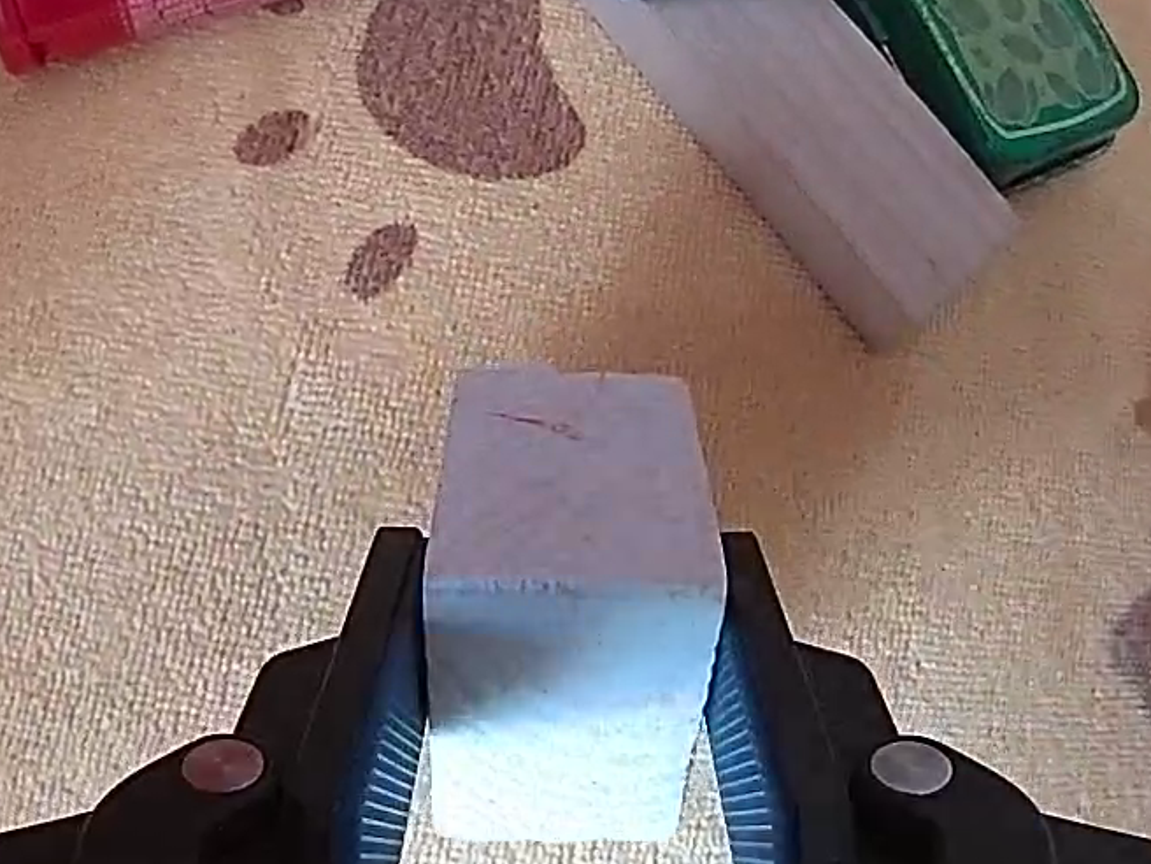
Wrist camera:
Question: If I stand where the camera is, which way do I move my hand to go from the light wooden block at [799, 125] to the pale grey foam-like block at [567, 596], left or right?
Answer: left

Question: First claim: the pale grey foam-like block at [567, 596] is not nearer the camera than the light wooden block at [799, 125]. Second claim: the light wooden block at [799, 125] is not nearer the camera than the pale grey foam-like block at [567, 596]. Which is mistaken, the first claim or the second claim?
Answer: the first claim

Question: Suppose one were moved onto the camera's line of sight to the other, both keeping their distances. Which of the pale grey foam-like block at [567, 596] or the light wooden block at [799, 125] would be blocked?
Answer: the light wooden block

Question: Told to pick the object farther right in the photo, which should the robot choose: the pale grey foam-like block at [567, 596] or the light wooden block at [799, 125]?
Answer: the light wooden block

